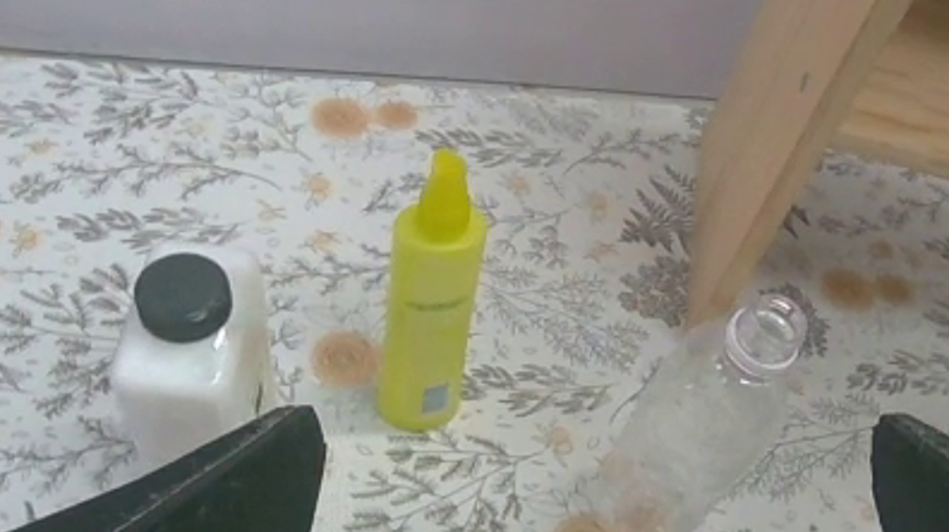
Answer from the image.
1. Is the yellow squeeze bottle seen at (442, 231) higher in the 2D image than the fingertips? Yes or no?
yes
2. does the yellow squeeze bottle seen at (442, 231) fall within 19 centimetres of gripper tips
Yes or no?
no
